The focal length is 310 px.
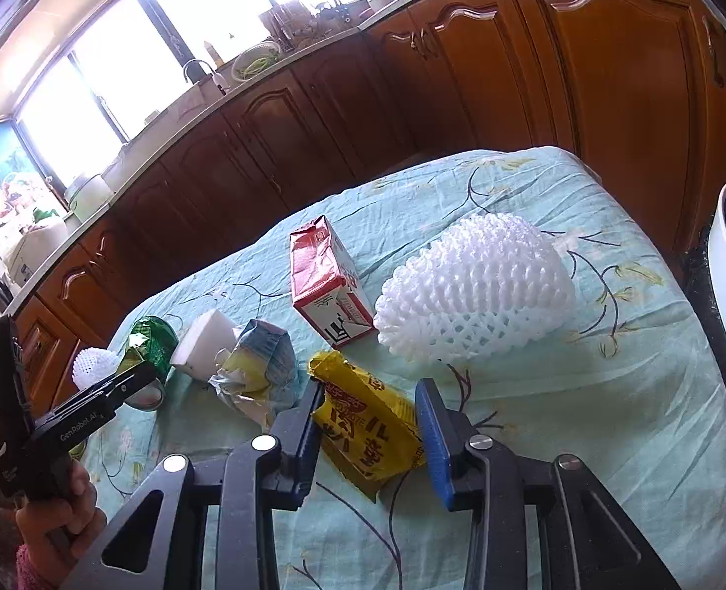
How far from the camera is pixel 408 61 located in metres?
0.89

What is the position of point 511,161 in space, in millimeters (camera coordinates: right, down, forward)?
(133, -122, 234)

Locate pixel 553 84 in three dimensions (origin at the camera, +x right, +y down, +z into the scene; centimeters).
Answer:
(40.6, -46.0, 44.7)

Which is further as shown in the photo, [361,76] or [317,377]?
[361,76]

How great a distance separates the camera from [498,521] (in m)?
0.05

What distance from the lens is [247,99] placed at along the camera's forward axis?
3.443ft

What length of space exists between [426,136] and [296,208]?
2.271 ft

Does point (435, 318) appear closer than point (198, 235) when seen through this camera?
Yes

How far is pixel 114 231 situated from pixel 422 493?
154.1 centimetres

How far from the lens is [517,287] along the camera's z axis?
10.6 centimetres

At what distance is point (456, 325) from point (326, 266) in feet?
0.27

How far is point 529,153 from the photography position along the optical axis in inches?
8.98

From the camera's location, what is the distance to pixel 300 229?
0.715ft

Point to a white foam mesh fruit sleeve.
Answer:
[477, 298]

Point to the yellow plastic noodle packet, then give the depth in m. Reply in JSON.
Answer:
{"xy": [368, 427], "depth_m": 0.107}

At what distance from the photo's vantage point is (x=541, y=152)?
22.2cm

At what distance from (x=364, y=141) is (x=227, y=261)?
3.825ft

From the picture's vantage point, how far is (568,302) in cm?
10.4

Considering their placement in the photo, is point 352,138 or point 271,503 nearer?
point 271,503
